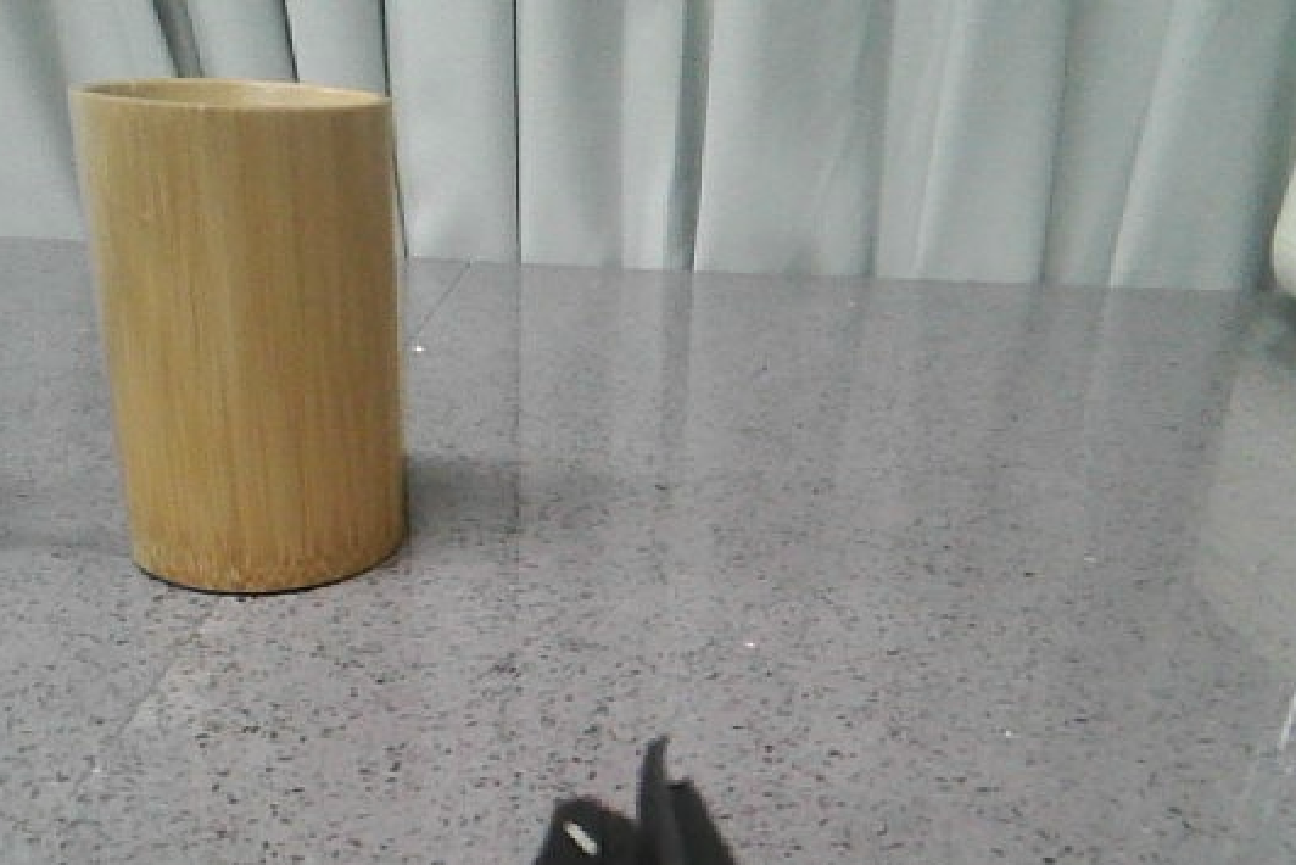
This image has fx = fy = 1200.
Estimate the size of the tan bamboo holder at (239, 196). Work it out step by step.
Actual size ≈ 14.8 cm
Opposite edges: (230, 82), (248, 591)
Size in pixels = √((248 − 230)² + (591 − 82)²) = 509 px
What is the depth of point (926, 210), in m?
0.712
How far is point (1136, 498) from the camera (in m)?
0.426
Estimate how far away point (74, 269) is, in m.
0.693
